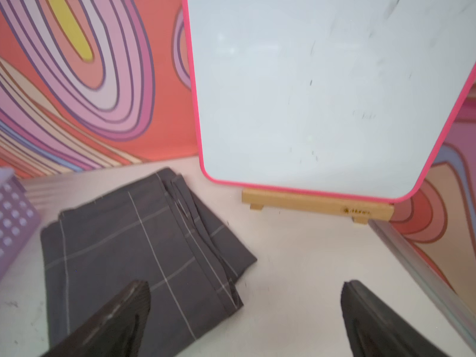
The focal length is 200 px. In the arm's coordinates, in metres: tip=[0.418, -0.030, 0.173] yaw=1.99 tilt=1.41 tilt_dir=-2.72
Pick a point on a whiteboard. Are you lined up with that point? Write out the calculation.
Whiteboard: pixel (312, 92)
Spot straight below the gripper: below the image
Offset right in the image ≈ 0.067 m
Offset up in the image ≈ 0.183 m
Image right, in the arm's axes = (cos(yaw), sin(yaw)) = (cos(1.99), sin(1.99)) = (-0.407, 0.913)
Image up, in the arm's axes = (-sin(yaw), cos(yaw)) = (-0.913, -0.407)
Move = offset right × image right + offset up × image up = 0.067 × (-0.407, 0.913) + 0.183 × (-0.913, -0.407) = (-0.194, -0.013) m
New position = tip + move = (0.418, -0.030) + (-0.194, -0.013) = (0.224, -0.043) m
Length of the move = √((-0.194)² + (-0.013)²) = 0.194 m
Lined up (within 0.02 m)? 0.194 ≥ 0.02, so no
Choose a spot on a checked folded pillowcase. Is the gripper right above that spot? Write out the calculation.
Checked folded pillowcase: pixel (127, 247)
Spot straight below the gripper: below the image
Offset right in the image ≈ -0.166 m
Offset up in the image ≈ 0.117 m
Image right, in the arm's axes = (cos(yaw), sin(yaw)) = (cos(1.99), sin(1.99)) = (-0.407, 0.913)
Image up, in the arm's axes = (-sin(yaw), cos(yaw)) = (-0.913, -0.407)
Move = offset right × image right + offset up × image up = -0.166 × (-0.407, 0.913) + 0.117 × (-0.913, -0.407) = (-0.039, -0.199) m
New position = tip + move = (0.418, -0.030) + (-0.039, -0.199) = (0.379, -0.229) m
Length of the move = √((-0.039)² + (-0.199)²) = 0.203 m
Lined up (within 0.02 m)? 0.203 ≥ 0.02, so no
